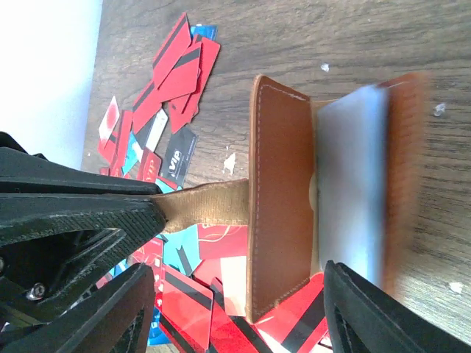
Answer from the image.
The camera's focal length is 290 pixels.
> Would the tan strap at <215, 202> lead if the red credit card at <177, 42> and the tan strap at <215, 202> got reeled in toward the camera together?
yes
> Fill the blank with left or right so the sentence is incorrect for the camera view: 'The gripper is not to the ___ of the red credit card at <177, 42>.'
right
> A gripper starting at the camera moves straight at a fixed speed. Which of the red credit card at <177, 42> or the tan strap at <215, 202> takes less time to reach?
the tan strap
